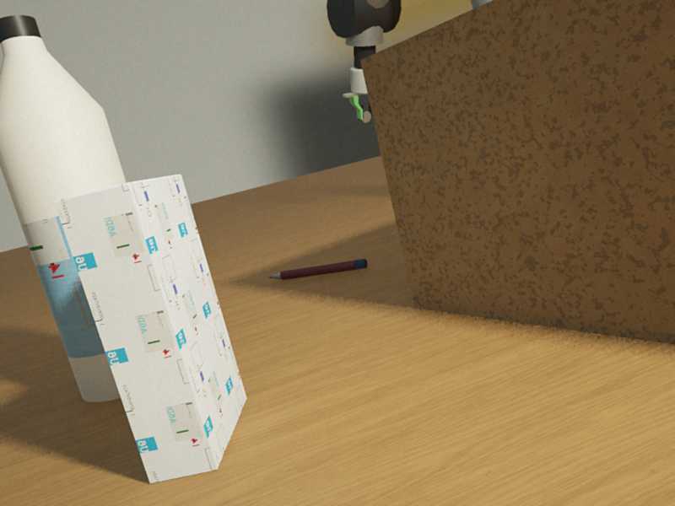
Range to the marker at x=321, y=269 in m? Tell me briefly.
In camera coordinates, the marker at x=321, y=269 has a depth of 0.703 meters.
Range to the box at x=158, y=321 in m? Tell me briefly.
In camera coordinates, the box at x=158, y=321 has a depth of 0.279 meters.
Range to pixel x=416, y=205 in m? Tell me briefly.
In camera coordinates, pixel x=416, y=205 has a depth of 0.444 meters.
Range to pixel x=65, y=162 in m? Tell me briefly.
In camera coordinates, pixel x=65, y=162 has a depth of 0.410 meters.
